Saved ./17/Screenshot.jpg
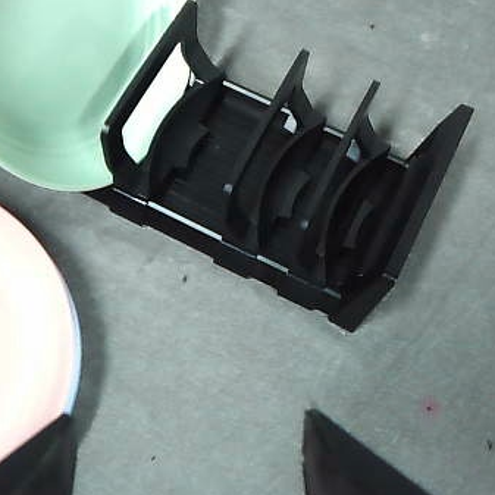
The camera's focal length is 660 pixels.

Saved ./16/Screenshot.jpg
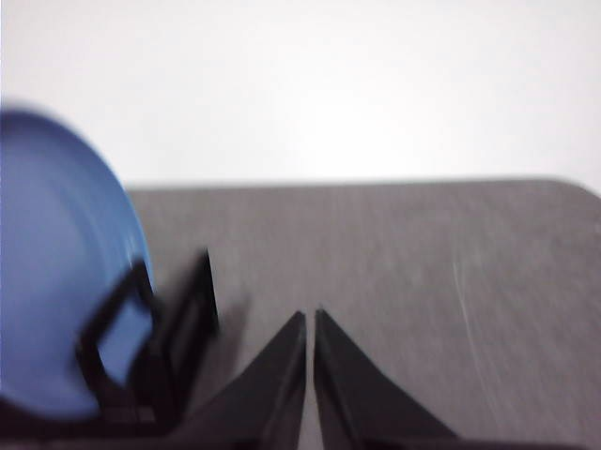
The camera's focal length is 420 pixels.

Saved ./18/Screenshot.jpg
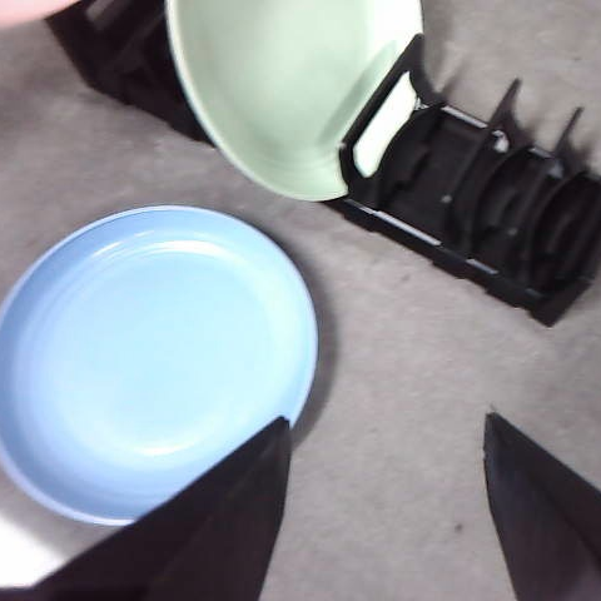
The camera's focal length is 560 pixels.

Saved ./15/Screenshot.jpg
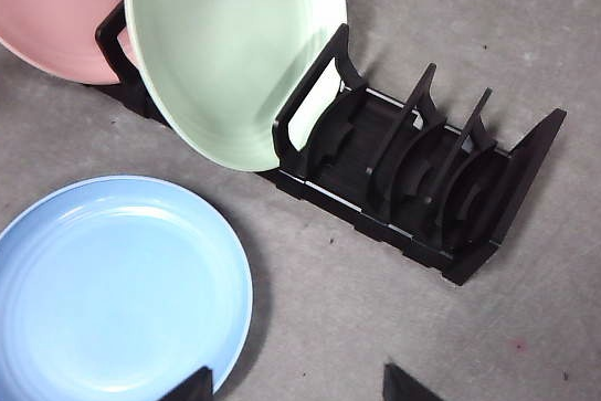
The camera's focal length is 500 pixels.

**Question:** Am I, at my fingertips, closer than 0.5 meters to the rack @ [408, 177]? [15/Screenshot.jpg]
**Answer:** yep

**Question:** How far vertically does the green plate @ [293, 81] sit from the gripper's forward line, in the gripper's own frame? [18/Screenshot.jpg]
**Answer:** Just 0.070 meters up.

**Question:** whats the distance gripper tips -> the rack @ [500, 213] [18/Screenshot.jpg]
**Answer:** I'd put it at 0.304 meters.

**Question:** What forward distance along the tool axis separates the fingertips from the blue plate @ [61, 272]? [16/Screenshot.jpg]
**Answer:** 0.172 meters.

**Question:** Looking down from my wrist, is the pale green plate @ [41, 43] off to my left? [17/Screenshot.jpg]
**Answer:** yep

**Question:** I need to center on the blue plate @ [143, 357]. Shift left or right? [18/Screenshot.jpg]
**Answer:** It's left for the blue plate @ [143, 357].

